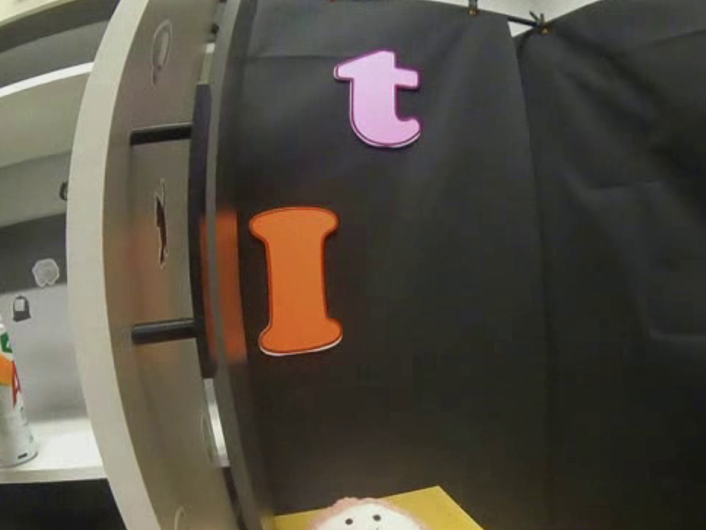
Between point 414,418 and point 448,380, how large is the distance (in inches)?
4.87

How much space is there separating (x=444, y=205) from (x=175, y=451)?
35.60 inches

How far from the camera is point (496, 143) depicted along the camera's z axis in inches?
43.23

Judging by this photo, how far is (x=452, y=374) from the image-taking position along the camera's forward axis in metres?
0.997

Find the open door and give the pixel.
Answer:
[145,310]

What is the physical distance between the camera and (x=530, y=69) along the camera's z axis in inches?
44.37

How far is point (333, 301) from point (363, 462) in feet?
1.332

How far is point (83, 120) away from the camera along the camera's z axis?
6.51 inches

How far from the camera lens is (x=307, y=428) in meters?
0.926

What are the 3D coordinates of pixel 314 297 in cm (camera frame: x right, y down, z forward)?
(-8.0, 7.3, 95.7)

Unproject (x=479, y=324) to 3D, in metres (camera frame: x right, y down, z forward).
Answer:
(0.286, 0.151, 1.022)

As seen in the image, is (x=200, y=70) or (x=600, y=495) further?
(x=600, y=495)

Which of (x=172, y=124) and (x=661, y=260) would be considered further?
(x=661, y=260)

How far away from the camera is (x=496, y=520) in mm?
968

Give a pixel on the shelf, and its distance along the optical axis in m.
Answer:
(64, 456), 0.389 m

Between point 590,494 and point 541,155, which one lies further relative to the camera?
point 541,155

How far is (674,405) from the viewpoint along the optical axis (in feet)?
2.378

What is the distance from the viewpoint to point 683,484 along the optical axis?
26.26 inches

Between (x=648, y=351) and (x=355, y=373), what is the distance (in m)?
0.625
